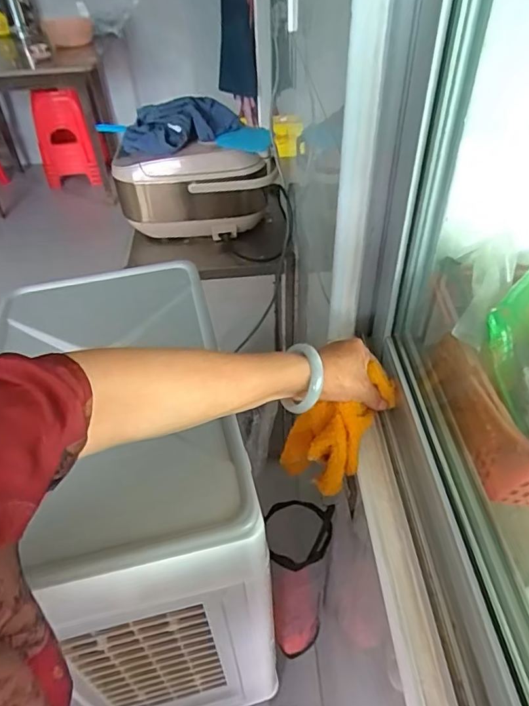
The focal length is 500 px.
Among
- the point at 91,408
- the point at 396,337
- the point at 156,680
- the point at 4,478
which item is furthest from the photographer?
the point at 156,680

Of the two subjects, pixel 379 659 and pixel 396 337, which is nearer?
pixel 396 337

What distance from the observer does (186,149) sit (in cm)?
108.4

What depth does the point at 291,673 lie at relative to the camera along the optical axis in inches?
47.21

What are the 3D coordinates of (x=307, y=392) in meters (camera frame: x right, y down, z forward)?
(0.043, 0.040, 0.497)

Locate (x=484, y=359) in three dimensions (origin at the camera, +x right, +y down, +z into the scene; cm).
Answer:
(20.8, 0.6, 47.3)

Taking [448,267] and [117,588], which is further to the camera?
[448,267]

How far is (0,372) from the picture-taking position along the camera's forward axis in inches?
12.13

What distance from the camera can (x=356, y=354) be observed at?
52.1cm

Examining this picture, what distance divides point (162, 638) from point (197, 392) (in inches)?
14.25

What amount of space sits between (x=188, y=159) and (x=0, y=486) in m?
0.954

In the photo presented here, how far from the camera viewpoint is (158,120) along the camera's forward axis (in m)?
1.080

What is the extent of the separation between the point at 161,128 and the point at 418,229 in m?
0.786

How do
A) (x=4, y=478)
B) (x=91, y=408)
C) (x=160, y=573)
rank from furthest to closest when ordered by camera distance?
1. (x=160, y=573)
2. (x=91, y=408)
3. (x=4, y=478)

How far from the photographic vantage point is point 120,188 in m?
1.142

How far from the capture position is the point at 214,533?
1.487 feet

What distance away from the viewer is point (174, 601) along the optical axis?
51.8 centimetres

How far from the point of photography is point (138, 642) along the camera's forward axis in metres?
0.583

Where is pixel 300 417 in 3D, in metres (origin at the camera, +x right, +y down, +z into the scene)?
(0.040, 0.072, 0.552)

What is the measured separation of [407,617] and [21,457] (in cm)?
34.1

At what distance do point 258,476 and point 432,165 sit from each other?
2.089 feet

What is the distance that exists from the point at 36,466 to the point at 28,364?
0.066 m

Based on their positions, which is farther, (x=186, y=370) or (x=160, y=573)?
(x=160, y=573)
